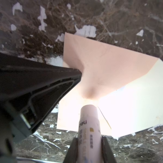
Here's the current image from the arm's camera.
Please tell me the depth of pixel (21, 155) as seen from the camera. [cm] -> 25.4 centimetres
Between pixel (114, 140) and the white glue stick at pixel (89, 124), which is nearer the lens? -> The white glue stick at pixel (89, 124)
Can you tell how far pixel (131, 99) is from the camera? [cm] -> 13.8 centimetres
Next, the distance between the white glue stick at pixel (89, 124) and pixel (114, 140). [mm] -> 147 millimetres
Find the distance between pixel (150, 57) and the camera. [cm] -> 10.5 centimetres
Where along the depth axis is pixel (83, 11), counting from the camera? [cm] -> 9.0 centimetres
